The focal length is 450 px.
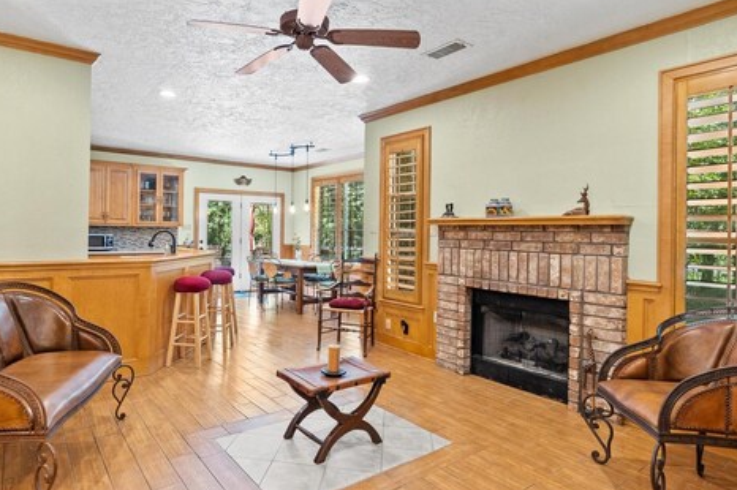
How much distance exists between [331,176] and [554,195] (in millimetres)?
5383

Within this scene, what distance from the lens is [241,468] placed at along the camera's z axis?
2490 millimetres

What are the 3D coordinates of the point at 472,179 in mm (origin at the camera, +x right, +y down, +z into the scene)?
(987, -654, 4505)

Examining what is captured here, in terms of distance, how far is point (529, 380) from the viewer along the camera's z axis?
398 cm

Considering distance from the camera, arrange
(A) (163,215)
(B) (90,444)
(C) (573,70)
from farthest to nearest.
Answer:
(A) (163,215) → (C) (573,70) → (B) (90,444)

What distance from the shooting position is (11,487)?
7.04 ft

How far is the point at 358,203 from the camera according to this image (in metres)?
8.32

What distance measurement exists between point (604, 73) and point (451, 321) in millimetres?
2447

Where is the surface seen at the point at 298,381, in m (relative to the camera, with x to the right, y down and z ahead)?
(-0.43, 0.80, 2.68)

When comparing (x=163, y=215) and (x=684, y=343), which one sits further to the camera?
(x=163, y=215)

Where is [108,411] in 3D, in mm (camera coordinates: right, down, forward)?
(-1855, 1181, 3075)

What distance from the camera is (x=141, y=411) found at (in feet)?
10.2

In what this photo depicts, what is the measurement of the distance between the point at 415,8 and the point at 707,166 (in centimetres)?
214

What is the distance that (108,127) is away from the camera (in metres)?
5.80

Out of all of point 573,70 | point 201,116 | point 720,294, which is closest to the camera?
point 720,294

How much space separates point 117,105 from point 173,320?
263cm

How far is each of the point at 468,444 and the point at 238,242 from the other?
7.10 meters

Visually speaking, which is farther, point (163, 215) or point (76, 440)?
point (163, 215)

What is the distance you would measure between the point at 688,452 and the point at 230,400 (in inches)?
119

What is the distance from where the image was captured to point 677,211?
326cm

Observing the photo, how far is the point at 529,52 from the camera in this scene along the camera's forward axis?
377 centimetres

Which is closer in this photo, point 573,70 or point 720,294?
point 720,294

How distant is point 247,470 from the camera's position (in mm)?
2476
